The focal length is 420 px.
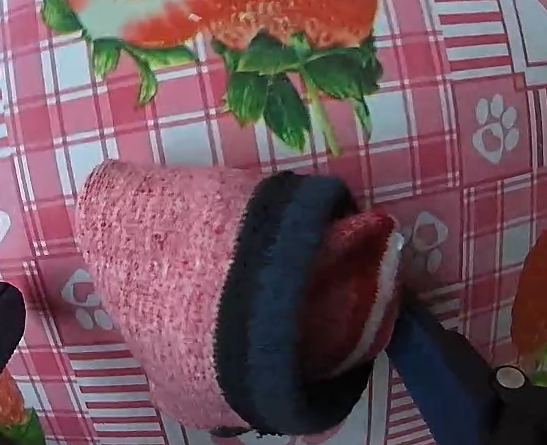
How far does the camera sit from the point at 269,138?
0.104 metres

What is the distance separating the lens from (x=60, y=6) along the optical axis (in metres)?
0.088

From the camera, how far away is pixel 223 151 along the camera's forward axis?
0.338 ft

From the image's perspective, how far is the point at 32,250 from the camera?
10.3 centimetres

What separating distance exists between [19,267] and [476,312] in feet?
0.461

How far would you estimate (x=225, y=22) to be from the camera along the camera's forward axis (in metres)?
0.095

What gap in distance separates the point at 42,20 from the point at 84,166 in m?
0.041

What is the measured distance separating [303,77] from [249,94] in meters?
0.014

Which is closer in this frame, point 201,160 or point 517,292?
point 201,160

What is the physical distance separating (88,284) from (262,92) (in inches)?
2.74

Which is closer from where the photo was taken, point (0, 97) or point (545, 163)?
point (0, 97)

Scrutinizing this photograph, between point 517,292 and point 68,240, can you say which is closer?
point 68,240

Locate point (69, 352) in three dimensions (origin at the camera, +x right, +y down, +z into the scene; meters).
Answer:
(-0.059, 0.041, 0.113)

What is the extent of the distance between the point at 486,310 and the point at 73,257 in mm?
128

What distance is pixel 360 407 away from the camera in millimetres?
129

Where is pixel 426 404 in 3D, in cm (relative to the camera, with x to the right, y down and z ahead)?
(3.5, 4.1, 8.4)

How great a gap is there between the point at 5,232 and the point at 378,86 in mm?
109

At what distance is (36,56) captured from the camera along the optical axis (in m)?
0.090

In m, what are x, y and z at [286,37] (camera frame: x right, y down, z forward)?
(0.004, -0.046, 0.098)

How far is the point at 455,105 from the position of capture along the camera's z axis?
108 mm

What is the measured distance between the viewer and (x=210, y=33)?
9.6 centimetres
